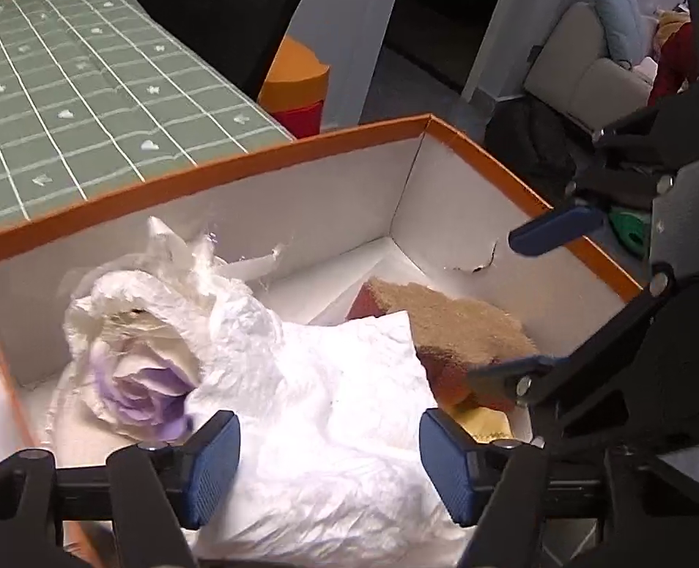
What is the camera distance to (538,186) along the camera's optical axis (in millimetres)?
1896

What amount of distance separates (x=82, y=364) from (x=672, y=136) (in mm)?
241

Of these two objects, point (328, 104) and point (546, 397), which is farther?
point (328, 104)

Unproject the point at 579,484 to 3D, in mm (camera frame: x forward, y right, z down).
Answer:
(89, 42, 36)

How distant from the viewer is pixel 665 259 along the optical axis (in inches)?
5.87

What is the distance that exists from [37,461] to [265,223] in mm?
244

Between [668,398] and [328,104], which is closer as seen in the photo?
[668,398]

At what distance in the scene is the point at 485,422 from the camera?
29.1cm

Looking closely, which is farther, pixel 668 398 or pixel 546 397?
pixel 546 397

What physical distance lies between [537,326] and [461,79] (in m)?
2.491

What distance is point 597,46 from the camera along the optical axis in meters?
2.089

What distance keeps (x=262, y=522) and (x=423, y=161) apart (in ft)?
0.949

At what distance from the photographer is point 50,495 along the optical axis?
0.076 metres

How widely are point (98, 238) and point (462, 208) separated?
0.236 meters

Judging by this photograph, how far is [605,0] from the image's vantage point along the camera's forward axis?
2.014 metres

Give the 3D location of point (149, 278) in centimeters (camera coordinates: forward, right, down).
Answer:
(19.9, -7.6, -0.2)

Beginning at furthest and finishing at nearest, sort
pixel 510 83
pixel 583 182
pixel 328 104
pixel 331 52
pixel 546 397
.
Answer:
pixel 510 83 → pixel 328 104 → pixel 331 52 → pixel 583 182 → pixel 546 397

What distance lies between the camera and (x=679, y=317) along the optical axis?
136mm

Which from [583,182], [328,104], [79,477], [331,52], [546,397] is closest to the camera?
[79,477]

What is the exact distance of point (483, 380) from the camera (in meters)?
0.216

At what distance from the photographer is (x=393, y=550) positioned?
6.00 inches

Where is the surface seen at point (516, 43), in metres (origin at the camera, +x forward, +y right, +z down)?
(2.196, 0.750, -1.069)

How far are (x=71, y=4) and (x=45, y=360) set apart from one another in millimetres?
633
